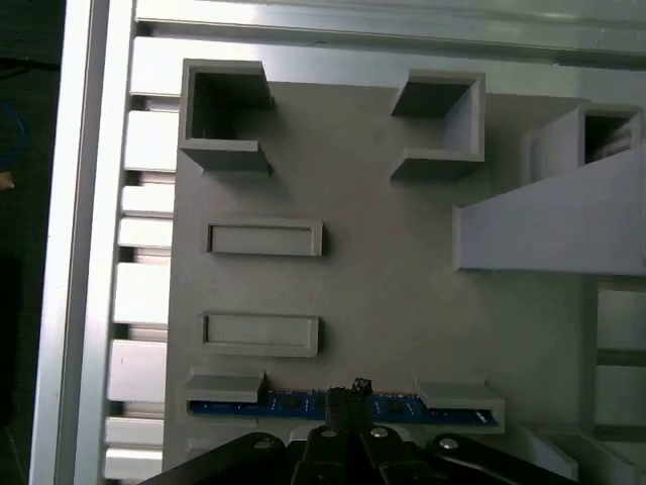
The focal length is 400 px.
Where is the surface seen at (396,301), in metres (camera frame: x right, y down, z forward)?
(0.037, 0.027, 0.200)

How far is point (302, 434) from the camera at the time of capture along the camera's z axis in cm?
12.0

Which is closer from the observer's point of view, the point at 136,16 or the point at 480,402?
the point at 480,402

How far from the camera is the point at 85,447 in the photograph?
0.666 ft

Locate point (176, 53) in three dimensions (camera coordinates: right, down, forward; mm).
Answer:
(-77, -103, 209)

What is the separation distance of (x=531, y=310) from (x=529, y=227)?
0.086m

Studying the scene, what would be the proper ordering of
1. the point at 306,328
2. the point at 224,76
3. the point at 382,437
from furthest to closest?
the point at 306,328 > the point at 224,76 > the point at 382,437

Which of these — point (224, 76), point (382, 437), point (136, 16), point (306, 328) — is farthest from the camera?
point (136, 16)

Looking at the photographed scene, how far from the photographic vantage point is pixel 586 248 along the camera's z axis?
0.347 feet

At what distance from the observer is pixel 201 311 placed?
19.8 cm

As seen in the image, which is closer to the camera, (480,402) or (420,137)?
(480,402)

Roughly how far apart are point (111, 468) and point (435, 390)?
0.553ft

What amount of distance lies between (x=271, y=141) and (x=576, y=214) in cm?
14.0

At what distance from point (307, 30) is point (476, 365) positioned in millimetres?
194

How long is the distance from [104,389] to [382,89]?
209 mm

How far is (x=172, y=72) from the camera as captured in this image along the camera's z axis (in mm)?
208

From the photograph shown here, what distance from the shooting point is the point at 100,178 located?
20.7cm

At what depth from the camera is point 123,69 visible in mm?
208

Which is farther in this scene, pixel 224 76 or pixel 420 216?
pixel 420 216

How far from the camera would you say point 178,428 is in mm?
197

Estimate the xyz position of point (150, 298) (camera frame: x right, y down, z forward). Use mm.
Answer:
(-88, 26, 205)

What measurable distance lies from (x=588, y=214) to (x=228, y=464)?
0.112m

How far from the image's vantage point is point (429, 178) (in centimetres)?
19.7
